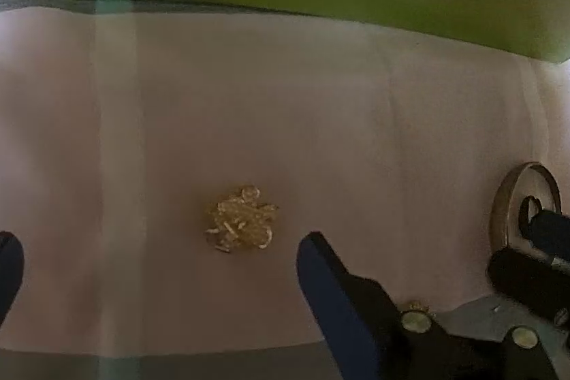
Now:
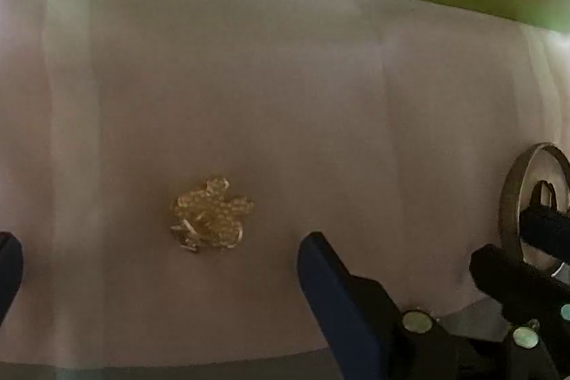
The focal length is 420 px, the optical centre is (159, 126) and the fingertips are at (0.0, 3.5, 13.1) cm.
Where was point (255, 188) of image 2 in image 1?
[279, 197]
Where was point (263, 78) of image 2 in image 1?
[288, 101]
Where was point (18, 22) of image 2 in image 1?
[68, 41]
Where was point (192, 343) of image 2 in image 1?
[223, 333]
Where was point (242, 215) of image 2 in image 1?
[271, 220]
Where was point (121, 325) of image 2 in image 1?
[159, 317]
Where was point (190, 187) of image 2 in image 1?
[227, 195]
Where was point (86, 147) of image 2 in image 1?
[131, 158]
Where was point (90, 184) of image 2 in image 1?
[134, 192]
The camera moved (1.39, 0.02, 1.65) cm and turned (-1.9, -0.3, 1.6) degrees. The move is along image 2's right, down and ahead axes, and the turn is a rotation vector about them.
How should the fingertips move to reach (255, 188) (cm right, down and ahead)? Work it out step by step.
In image 1: (279, 197)
Lens distortion: too large to triangulate
Depth by eye: about 12.4 cm
Right of the camera = (x - centre x) * depth / focal length = (255 - 159) * 12.4 / 420 = 2.8 cm
Down from the camera = (y - centre y) * depth / focal length = (188 - 126) * 12.4 / 420 = 1.8 cm
Offset = (right, down, depth) - fingertips = (2.8, 1.8, 12.4) - (0.0, 3.5, 13.1) = (2.8, -1.7, -0.7) cm
Would the fingertips close on that exact spot? maybe
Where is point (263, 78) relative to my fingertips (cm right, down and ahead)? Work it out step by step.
In image 1: (288, 101)
Lens distortion: small
Without the rotation = (288, 101) rotated by (1.9, 0.3, -1.6) degrees = (290, 83)
Disparity in x = 290 - 263 = 27 px
Pixels from centre = 290 - 159 = 131 px
Depth = (focal length * move right - pixels from centre * move ahead) / disparity = (420 * 1.39 - 131 * 1.65) / 27 = (583.8 - 216.15) / 27 = 367.65 / 27 = 13.6 cm
Right of the camera = (x - centre x) * depth / focal length = (263 - 159) * 13.6 / 420 = 3.4 cm
Down from the camera = (y - centre y) * depth / focal length = (78 - 126) * 13.6 / 420 = -1.6 cm
Offset = (right, down, depth) - fingertips = (3.4, -1.6, 13.6) - (0.0, 3.5, 13.1) = (3.4, -5.1, 0.5) cm
Would the fingertips close on that exact spot? no
